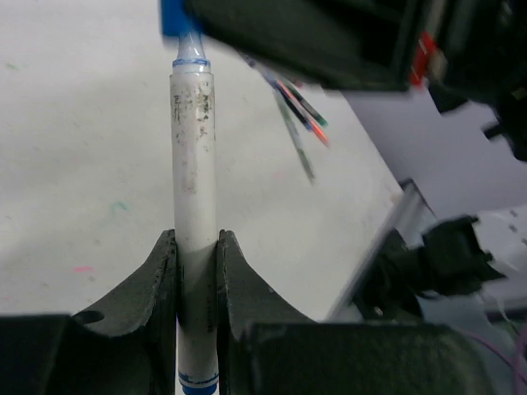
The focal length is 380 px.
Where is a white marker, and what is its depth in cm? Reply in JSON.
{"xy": [191, 78], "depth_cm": 11.2}
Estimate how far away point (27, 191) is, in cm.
28.0
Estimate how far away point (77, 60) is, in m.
0.359
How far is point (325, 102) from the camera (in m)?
0.680
